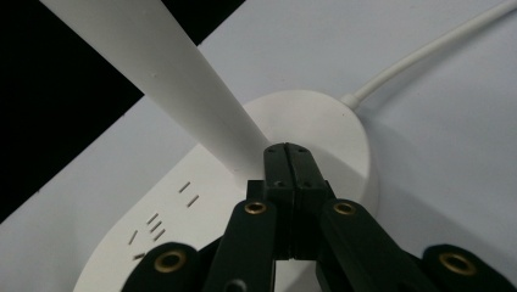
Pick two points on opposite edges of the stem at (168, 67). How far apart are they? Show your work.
Actual size ≈ 2.2 cm
Opposite edges: (145, 94), (192, 42)
Size in the image = √((192 - 145)² + (94 - 42)²) = 70 px
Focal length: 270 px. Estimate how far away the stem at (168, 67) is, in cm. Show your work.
Depth = focal length × actual size / size in the image = 270 × 2.2 / 70 = 8.5 cm
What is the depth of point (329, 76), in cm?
19.0
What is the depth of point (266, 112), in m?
0.152
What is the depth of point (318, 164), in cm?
11.6
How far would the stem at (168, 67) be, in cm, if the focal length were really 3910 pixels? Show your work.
Depth = focal length × actual size / size in the image = 3910 × 2.2 / 70 = 122.9 cm
